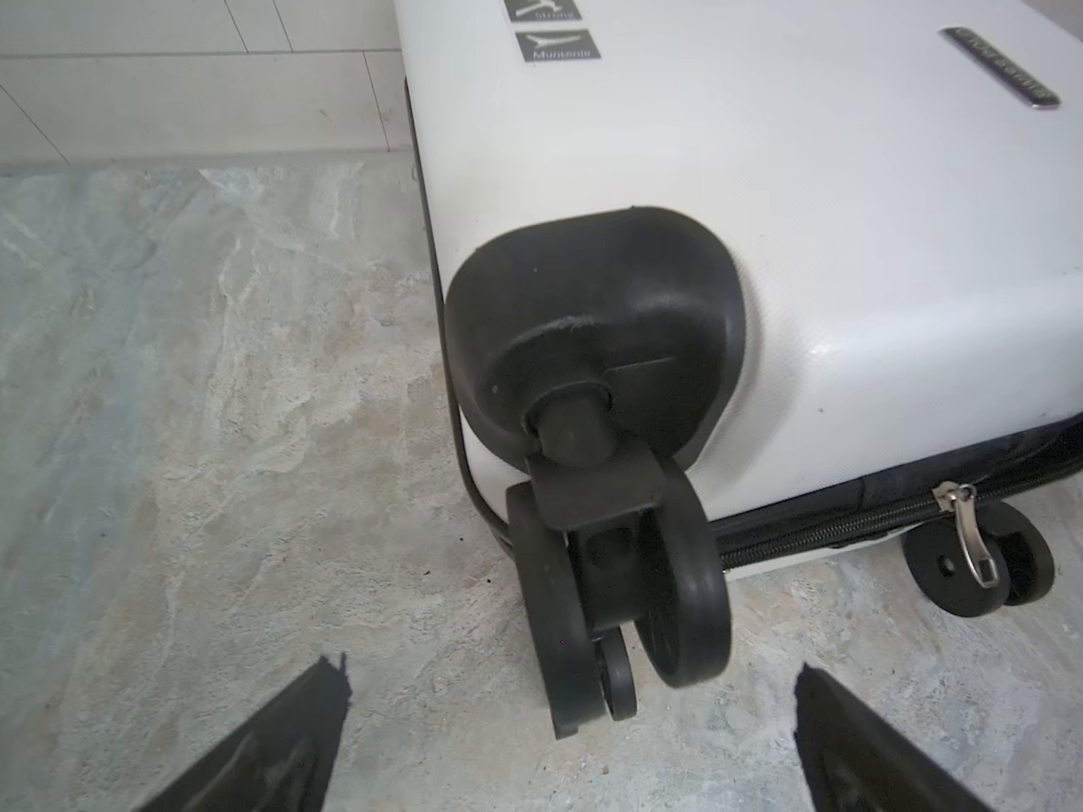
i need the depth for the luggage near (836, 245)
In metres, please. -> 0.132 m
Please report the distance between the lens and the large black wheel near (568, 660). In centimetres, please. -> 10.7 cm
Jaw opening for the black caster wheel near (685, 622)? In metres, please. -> 0.019 m
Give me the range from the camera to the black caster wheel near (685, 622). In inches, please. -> 4.2 in
